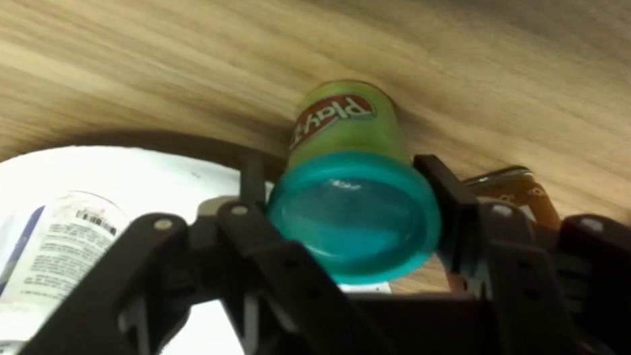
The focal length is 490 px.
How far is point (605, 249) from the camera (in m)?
0.108
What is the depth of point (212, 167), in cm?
18.1
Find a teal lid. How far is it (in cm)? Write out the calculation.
Pixel: (353, 206)
Edges: (303, 163), (421, 265)
Apparent size = √((421 − 303)² + (265 − 163)²) = 156 px
Actual size ≈ 4.7 cm
Depth = focal length × actual size / apparent size = 490 × 4.7 / 156 = 14.8 cm
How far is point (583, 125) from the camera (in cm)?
18.0
